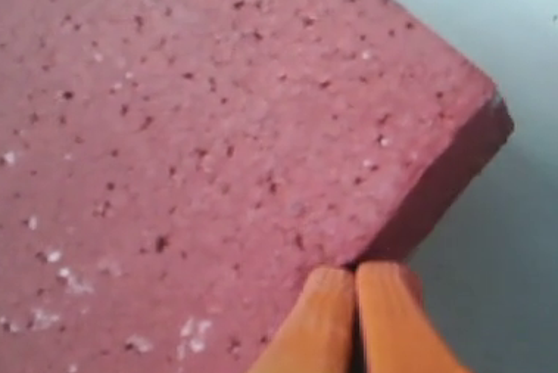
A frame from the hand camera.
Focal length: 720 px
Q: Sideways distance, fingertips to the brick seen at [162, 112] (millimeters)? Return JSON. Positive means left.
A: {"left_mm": 37}
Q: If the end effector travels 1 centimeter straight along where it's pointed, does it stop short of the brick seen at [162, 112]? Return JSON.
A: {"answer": true}
